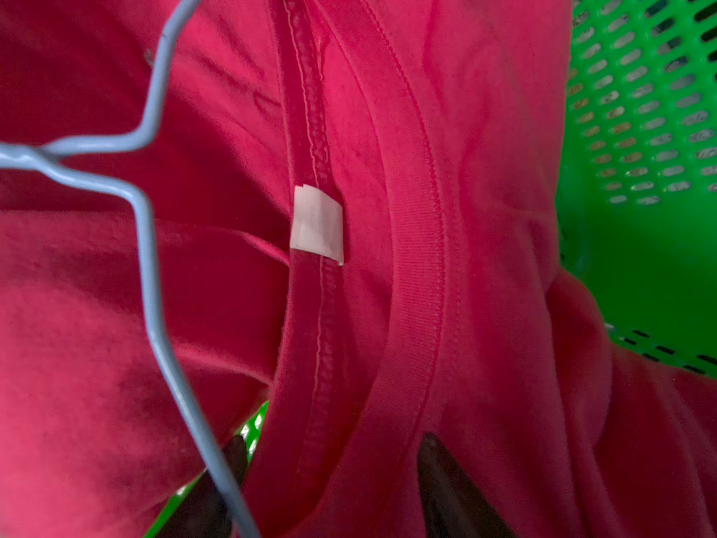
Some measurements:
(1) So how far away from us is point column 285, row 9 in this picture? Round it. Say it as you would aloud.
Solution: nine centimetres
(2) Is the distance from the camera to point column 67, row 39 smaller than the distance from the camera to point column 648, row 3? (Y/N)
Solution: Y
(3) Is point column 429, row 26 or point column 6, row 315 the nearer one?
Solution: point column 6, row 315
(4) How far do you reckon point column 67, row 39 is from point column 284, row 28? Round it. Say it as you would aloud.
Solution: six centimetres
(5) Camera-to-point column 284, row 28 range? Round it. Say it as you would aloud.
Solution: ten centimetres
(6) Checking: how far is point column 124, row 309 from my camera right now? Round it. Say it as you would aloud.
Solution: eight centimetres
